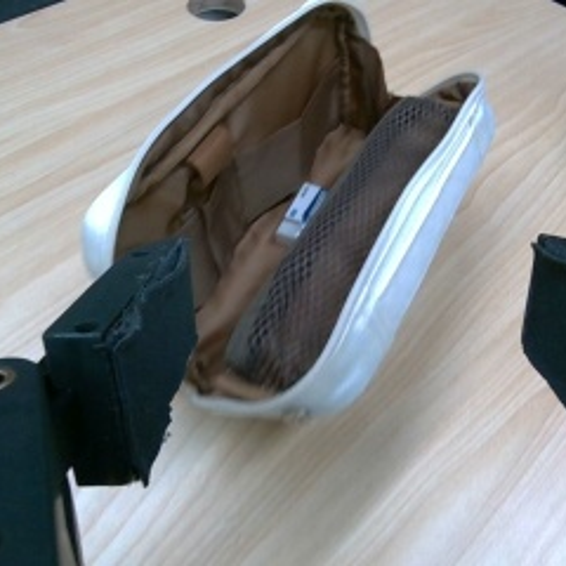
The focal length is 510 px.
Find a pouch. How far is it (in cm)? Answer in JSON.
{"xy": [303, 170], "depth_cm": 30.1}
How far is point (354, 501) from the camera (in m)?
0.224
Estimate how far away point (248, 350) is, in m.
0.194
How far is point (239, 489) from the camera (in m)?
0.224
